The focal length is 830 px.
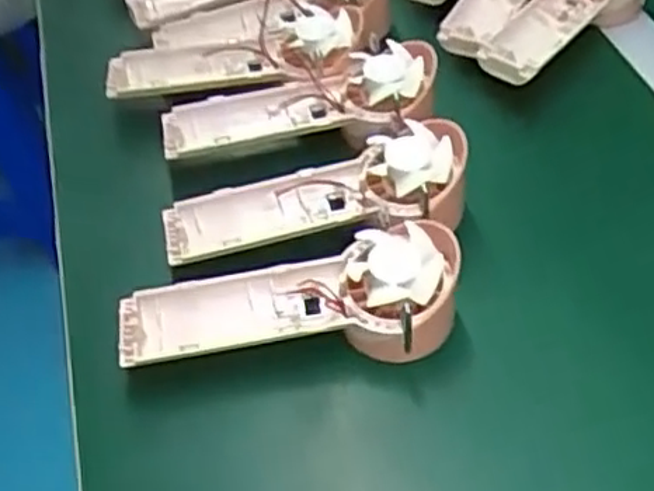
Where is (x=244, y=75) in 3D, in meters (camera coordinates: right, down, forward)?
(-0.055, -0.114, 0.551)

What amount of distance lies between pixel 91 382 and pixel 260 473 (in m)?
0.10

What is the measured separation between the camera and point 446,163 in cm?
45.7

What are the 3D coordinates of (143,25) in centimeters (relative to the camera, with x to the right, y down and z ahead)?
(-13.0, -15.6, 58.6)

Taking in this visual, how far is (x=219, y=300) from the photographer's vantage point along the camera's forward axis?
0.44 meters

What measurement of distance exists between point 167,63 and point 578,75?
273mm

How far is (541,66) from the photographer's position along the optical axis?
0.54 meters

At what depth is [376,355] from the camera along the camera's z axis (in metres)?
0.43

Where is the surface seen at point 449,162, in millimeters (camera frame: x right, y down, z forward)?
(68, -46, 458)

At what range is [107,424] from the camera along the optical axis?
42.6 cm

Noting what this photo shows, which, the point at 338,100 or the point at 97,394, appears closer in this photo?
the point at 97,394

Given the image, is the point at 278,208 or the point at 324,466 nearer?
the point at 324,466

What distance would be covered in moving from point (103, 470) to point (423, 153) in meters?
0.23

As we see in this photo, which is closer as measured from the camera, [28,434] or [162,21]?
[162,21]

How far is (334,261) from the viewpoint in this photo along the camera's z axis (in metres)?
0.44

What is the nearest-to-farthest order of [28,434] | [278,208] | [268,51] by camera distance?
1. [278,208]
2. [268,51]
3. [28,434]

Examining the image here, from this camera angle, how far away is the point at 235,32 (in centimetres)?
57.3

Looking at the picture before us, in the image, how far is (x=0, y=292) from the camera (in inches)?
50.80

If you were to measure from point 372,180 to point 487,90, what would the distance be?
11.6 centimetres

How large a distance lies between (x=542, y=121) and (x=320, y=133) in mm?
144

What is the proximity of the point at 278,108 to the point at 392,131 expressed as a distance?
7.6 cm

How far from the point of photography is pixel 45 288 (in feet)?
4.12

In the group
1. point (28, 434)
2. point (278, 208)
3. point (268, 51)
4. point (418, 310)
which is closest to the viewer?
point (418, 310)
